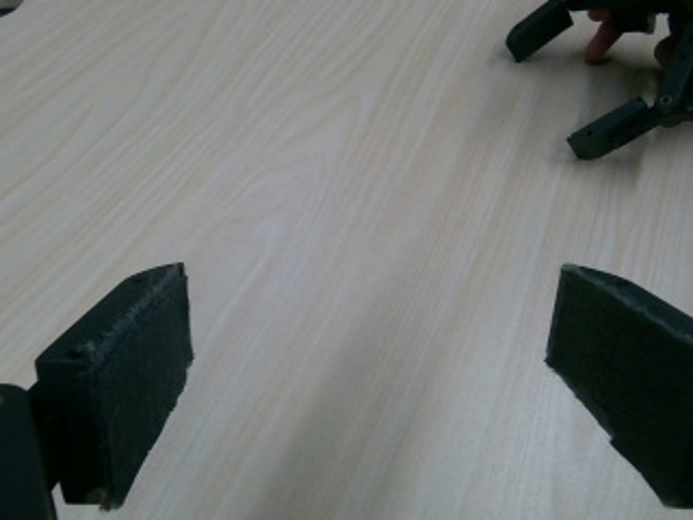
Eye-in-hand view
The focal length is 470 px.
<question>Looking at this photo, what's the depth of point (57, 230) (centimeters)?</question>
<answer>22.9</answer>
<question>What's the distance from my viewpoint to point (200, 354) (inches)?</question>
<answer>7.9</answer>
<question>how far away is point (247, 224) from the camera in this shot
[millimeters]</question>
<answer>239</answer>
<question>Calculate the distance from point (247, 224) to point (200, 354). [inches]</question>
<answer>2.8</answer>
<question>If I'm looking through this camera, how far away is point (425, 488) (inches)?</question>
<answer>7.1</answer>
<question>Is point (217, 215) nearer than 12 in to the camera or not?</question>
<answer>Yes</answer>
